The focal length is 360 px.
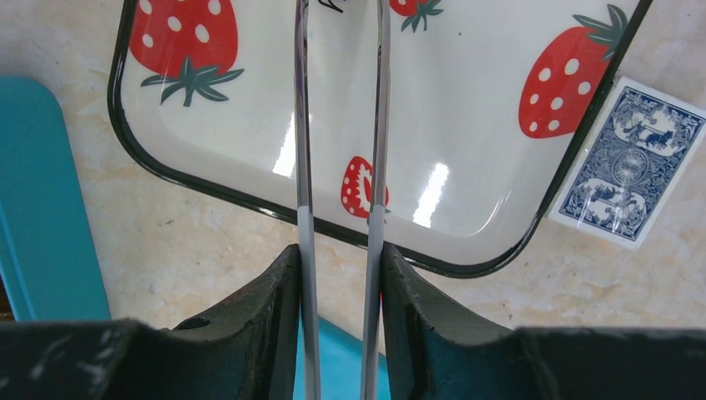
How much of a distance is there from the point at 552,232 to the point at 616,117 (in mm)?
80

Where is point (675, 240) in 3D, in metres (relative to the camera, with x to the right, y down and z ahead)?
(0.221, 0.026, 0.244)

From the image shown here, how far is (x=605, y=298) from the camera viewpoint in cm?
25.4

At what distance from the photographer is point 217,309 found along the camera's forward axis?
82 millimetres

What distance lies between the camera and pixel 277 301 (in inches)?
3.50

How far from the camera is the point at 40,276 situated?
0.20 meters

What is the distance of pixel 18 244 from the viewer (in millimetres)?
188

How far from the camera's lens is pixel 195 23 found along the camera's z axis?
8.08 inches

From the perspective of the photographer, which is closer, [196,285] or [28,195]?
[28,195]

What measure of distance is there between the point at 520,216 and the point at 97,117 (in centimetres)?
27.3

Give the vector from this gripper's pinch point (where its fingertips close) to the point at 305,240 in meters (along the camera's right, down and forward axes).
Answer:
(-0.014, -0.006, -0.010)

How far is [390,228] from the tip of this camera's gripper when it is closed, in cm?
9.2

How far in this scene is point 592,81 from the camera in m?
0.21

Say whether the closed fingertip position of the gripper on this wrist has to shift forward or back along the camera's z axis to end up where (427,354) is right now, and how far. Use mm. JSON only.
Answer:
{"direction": "back", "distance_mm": 86}

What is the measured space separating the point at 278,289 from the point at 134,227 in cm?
19.2

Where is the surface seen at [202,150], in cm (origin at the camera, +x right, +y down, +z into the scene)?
(-9.4, -3.2, 22.4)

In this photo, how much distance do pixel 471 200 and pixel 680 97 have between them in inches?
5.61

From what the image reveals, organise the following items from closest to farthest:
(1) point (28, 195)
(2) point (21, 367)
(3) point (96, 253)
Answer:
(2) point (21, 367) < (1) point (28, 195) < (3) point (96, 253)

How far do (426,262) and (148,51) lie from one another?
208mm

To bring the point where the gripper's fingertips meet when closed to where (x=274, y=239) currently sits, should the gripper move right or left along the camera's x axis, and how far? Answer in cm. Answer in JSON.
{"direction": "left", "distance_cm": 4.9}

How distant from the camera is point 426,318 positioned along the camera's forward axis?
0.248 ft

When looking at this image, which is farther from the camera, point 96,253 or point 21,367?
point 96,253

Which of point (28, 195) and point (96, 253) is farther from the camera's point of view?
point (96, 253)

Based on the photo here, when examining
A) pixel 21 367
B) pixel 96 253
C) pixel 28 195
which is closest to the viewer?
pixel 21 367

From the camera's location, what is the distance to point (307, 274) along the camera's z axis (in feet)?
0.44

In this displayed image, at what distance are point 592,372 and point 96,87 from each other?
0.27 meters

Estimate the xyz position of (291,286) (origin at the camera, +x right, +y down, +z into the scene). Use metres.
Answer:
(-0.018, 0.025, 0.106)
